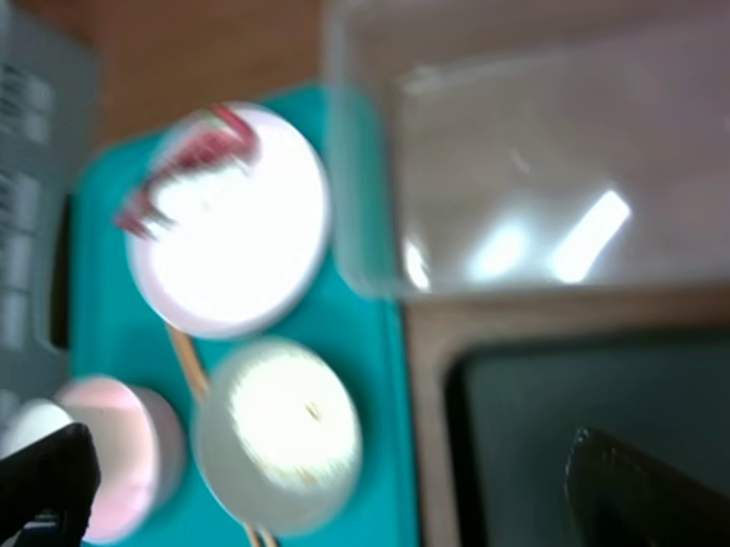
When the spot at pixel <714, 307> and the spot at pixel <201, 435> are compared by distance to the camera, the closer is the spot at pixel <714, 307>.
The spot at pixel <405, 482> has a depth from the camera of 326 millimeters.
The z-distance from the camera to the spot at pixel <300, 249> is 374 millimeters.
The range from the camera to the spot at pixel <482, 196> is 343 millimeters.
